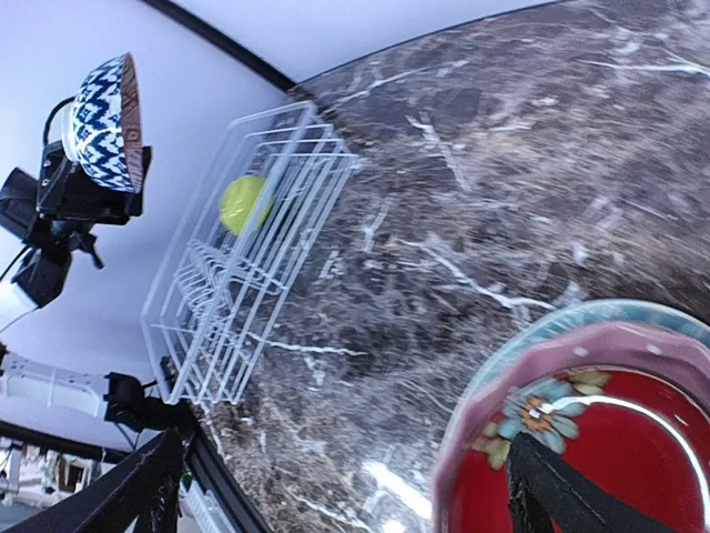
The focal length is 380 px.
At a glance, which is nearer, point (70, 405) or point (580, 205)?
point (580, 205)

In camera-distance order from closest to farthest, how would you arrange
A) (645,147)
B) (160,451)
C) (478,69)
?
(160,451)
(645,147)
(478,69)

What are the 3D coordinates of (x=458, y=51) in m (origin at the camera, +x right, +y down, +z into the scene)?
(0.151, -0.284, 0.431)

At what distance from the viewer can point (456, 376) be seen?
11.37 inches

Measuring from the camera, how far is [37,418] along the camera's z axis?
24.02 inches

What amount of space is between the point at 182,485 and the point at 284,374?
330 mm

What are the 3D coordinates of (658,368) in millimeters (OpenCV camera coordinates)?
(156, 50, 140)

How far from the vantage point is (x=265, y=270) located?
0.568m

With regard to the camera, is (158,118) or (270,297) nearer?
(270,297)

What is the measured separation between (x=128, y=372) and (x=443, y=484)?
795 millimetres

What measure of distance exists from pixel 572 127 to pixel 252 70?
75.9 cm

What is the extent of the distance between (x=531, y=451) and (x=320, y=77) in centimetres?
78.9

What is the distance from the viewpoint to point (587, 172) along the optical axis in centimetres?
26.1

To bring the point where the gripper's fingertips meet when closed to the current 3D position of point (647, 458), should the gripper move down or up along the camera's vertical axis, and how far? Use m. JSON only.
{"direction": "down", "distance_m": 0.041}

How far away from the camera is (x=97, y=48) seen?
0.591 metres

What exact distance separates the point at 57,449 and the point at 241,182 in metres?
0.743

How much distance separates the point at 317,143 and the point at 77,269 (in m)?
0.554

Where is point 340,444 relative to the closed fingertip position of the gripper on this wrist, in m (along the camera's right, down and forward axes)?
(-0.005, 0.122, 0.252)

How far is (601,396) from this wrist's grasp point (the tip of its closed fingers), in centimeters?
14.8

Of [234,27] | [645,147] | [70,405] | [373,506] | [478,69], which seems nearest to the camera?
[645,147]

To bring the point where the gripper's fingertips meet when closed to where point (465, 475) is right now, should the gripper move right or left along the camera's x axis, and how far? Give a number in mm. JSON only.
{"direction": "right", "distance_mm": 70}

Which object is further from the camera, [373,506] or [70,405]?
[70,405]

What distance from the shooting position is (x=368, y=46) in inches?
24.34

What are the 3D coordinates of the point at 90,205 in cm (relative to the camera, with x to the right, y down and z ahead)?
(-24.7, -5.9, 31.0)

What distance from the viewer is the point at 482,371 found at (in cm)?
24.2

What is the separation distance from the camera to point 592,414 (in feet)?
0.523

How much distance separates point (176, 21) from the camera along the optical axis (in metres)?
0.676
